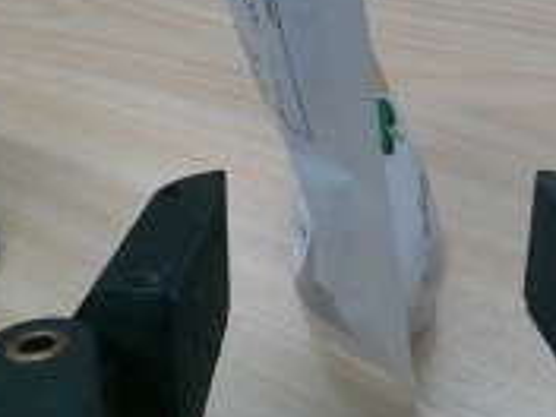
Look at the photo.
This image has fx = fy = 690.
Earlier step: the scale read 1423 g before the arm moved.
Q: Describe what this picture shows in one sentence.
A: A white packet with printed markings and a green design stands on a light wood-grain surface between two black gripper fingers.
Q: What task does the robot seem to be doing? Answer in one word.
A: Grasping
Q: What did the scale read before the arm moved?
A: The scale read 1423 g.
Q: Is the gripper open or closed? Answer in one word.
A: Open
Q: What's the depth to pixel column 544, row 4?
A: 26.8 centimetres.
